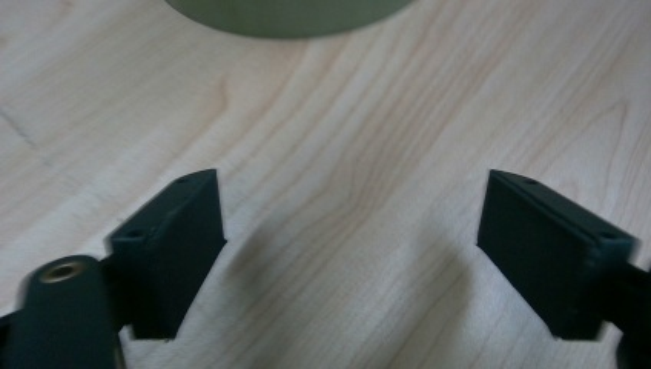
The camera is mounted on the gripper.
Which is the more faraway one, the spot at pixel (115,36) or the spot at pixel (504,143)? Return JSON.
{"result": "spot at pixel (115,36)"}

Quick check: how far is the spot at pixel (138,176) from the spot at pixel (317,68)? (Unit: centimetres) Round it. Return JSON.
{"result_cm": 8}

What depth would a depth sensor at the camera report for the spot at pixel (317,68)? (Unit: centimetres) Round it. Return JSON.
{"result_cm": 14}

what is distance between the spot at pixel (132,280) and the spot at pixel (115,36)
(Unit: centimetres) Round it. Return JSON.
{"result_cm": 14}

I need the actual distance from the spot at pixel (504,143) to the spot at pixel (581,237), not the on-screen one. (Unit: centimetres) Round it. Return JSON.
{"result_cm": 7}

I'd like the distance from the camera to the spot at pixel (356,16). (Unit: centimetres) Round it. Return JSON.
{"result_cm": 15}

Determine whether the spot at pixel (138,176) is positioned farther from the camera than the spot at pixel (132,280). Return JSON.
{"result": true}

